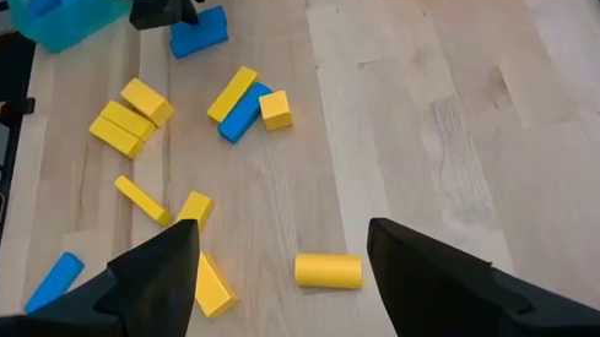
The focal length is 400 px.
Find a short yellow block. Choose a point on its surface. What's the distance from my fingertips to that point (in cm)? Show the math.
Where the fingertips would meet: at (286, 234), depth ≈ 10.9 cm
Short yellow block: at (139, 93), depth ≈ 49.0 cm
Ahead = object depth - fingertip depth = 49.0 - 10.9 = 38.1 cm
Right of the fingertips ≈ -14.5 cm
Down from the fingertips ≈ -10.9 cm
Straight-line distance = √(ahead² + right² + down²) = √(38.1² + (-14.5)² + (-10.9)²) = 42.2 cm
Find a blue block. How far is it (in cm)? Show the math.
Location: (244, 112)
Edge pixels: (224, 137), (265, 87)
Span in the image = √((265 - 224)² + (137 - 87)²) = 65 px
Actual span ≈ 7.8 cm
Distance = focal length · actual span / span in the image = 400 · 7.8 / 65 = 48.0 cm
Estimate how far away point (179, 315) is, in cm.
8.7
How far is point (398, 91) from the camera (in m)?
0.435
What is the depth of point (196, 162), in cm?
46.5
